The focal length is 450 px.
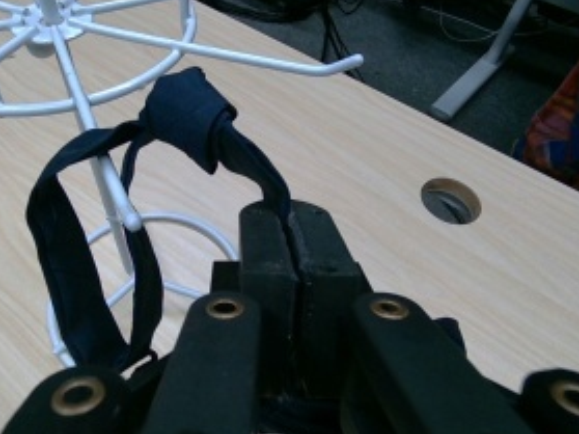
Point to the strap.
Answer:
(185,117)

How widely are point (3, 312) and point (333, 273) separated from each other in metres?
0.291

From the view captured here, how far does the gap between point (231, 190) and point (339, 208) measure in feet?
0.291

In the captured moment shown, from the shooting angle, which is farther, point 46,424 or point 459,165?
point 459,165

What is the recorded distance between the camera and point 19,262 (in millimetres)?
307

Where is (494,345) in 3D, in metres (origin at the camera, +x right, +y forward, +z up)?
(0.136, 0.318, -0.086)

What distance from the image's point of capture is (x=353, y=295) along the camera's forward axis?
0.081 meters

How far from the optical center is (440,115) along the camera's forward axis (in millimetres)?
1403

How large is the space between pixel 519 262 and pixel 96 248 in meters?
0.318

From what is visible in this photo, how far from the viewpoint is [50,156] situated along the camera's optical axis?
1.206ft

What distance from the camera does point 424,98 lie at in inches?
58.08

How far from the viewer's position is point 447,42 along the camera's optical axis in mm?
1670

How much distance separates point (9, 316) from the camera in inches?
11.17

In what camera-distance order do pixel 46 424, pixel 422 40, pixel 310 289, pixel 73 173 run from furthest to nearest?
pixel 422 40
pixel 73 173
pixel 310 289
pixel 46 424

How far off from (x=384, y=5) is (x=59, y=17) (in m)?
1.855

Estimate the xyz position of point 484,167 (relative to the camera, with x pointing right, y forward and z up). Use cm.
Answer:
(17.0, 41.7, 4.4)

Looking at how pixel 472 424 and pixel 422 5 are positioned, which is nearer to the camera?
pixel 472 424

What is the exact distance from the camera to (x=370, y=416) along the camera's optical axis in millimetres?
73
